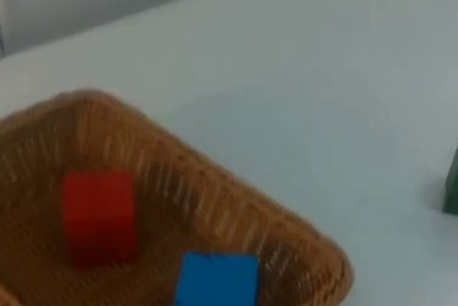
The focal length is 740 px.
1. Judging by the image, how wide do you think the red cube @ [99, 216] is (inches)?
Roughly 1.9 inches.
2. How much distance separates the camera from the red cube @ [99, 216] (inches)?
Estimated at 19.9 inches.
